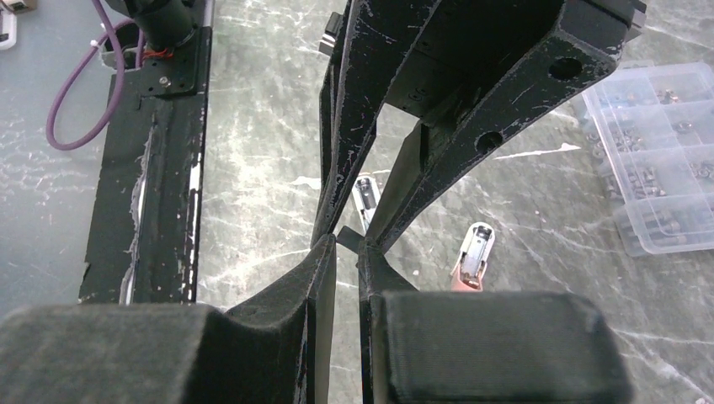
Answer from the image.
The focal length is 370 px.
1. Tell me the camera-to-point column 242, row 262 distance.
37.9 centimetres
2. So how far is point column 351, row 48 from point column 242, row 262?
32.0 centimetres
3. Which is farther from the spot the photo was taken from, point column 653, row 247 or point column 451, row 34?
Point column 653, row 247
